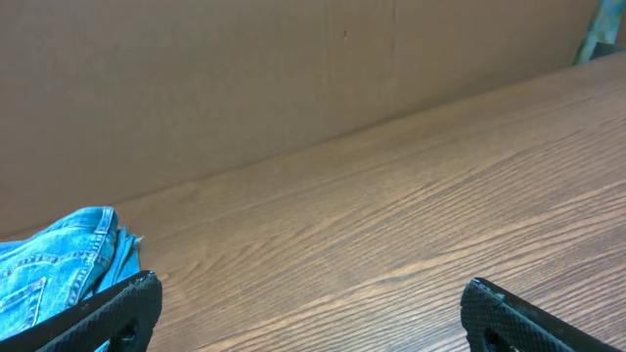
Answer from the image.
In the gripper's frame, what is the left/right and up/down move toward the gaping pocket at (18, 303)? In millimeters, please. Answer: left: 293, down: 179
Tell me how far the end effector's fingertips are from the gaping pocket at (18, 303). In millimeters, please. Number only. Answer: 377
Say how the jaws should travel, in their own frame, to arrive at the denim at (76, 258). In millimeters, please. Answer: left: 257, down: 158, forward: 196
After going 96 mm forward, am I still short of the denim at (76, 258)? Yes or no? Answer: Yes
